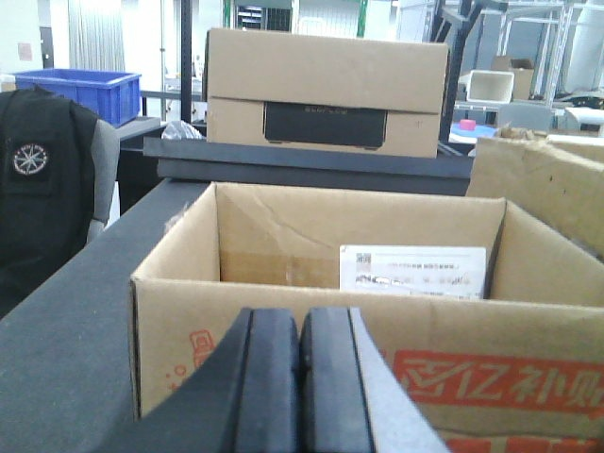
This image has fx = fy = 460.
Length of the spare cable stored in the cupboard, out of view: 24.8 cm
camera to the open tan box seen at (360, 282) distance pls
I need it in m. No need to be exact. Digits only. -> 0.32
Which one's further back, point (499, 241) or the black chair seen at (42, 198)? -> black chair seen at (42, 198)
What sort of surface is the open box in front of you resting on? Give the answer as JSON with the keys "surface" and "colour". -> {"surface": "tabletop", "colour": "dark grey"}
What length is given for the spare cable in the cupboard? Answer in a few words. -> 24.8 cm
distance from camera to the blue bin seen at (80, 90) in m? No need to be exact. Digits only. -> 1.30
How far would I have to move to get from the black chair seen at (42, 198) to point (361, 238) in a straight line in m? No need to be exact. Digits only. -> 0.90
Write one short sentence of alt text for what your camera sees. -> A robot's gripper points towards an open cardboard box with red printing on its side.
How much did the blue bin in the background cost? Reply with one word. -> Unknown
